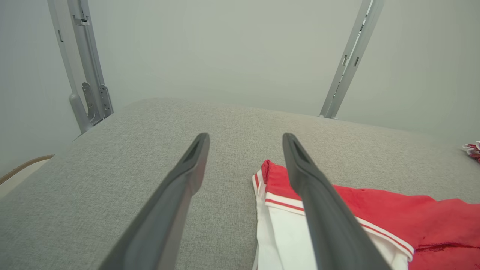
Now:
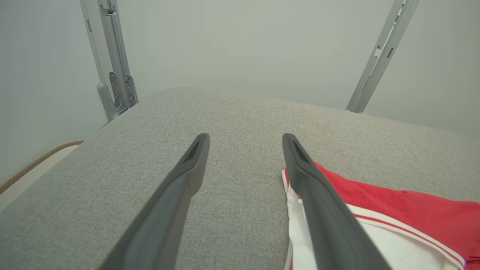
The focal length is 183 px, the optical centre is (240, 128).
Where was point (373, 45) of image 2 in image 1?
[341, 54]
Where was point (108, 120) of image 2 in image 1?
[81, 132]
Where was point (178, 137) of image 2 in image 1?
[152, 147]
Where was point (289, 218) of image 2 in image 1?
[258, 220]
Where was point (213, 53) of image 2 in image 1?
[190, 63]
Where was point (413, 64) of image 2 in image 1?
[376, 72]
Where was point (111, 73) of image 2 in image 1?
[84, 84]
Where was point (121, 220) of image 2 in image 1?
[92, 233]
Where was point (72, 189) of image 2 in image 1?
[41, 205]
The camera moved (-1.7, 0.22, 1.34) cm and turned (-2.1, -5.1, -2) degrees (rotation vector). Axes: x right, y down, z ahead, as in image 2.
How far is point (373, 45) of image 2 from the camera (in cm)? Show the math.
In image 1: (341, 54)
Lens distortion: small
With the camera's turn undone = (341, 54) rotated by (2.1, 5.1, 2) degrees = (368, 46)
Disparity in x = 368 - 373 = -5 px, too small to triangulate
Depth by eye ≈ 62.6 cm
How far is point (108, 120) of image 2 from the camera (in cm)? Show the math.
In image 1: (81, 132)
Lens distortion: too large to triangulate
Depth by eye ≈ 76.7 cm
